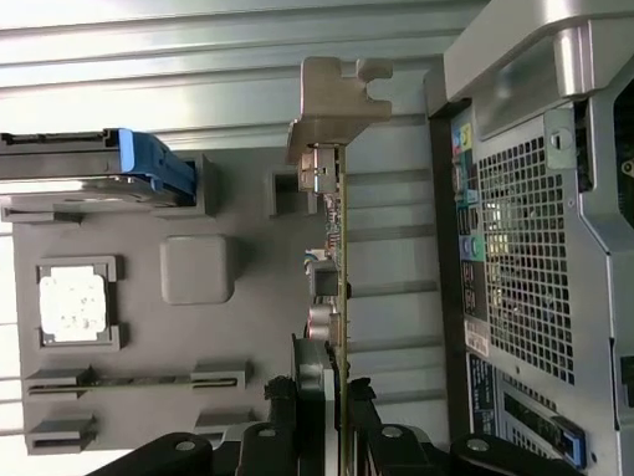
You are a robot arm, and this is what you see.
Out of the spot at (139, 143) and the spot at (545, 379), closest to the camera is the spot at (139, 143).
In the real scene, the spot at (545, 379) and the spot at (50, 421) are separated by 12.3 inches, point to point.
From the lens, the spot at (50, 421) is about 12.8 inches away.
